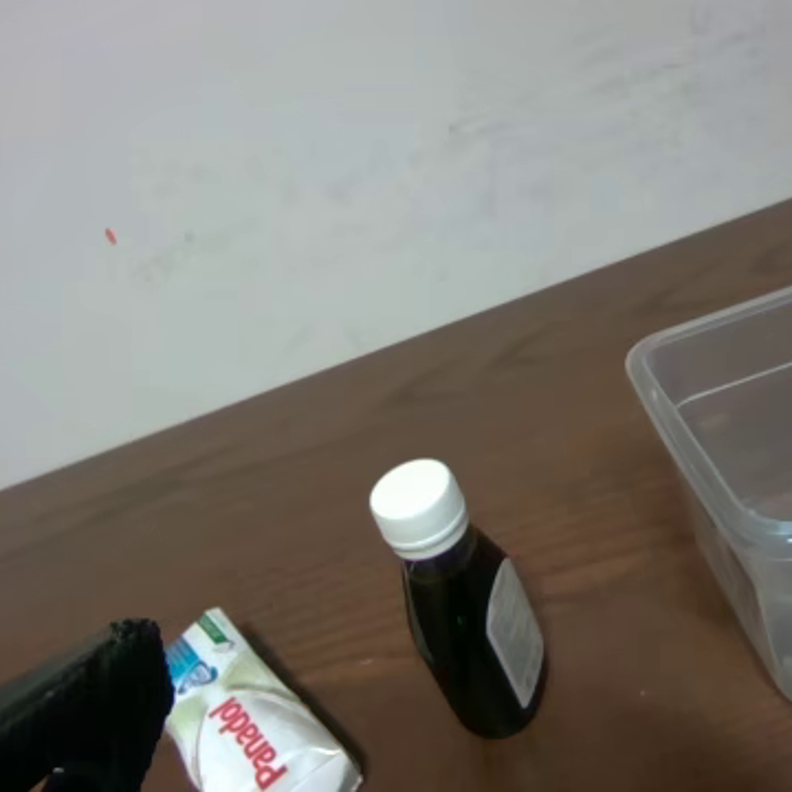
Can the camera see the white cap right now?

Yes

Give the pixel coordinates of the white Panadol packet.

(256,727)

